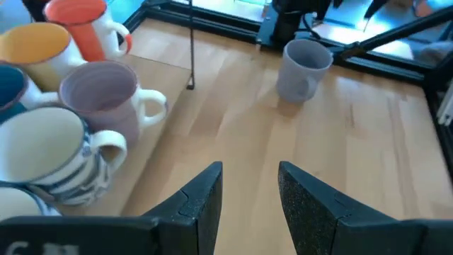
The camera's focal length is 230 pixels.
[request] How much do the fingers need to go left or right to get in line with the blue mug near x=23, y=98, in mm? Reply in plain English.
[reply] The sideways correction needed to align the end effector with the blue mug near x=23, y=98 is 234 mm left.
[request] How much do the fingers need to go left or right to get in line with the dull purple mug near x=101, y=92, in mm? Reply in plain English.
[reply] The sideways correction needed to align the end effector with the dull purple mug near x=101, y=92 is 179 mm left.
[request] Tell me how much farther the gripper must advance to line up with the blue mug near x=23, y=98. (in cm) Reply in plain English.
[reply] Along the gripper's pointing direction, the blue mug near x=23, y=98 lies ahead of the fingertips by 14.6 cm.
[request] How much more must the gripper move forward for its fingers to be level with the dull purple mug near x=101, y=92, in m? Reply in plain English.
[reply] The remaining forward travel before the fingers are even with the dull purple mug near x=101, y=92 is 0.203 m.
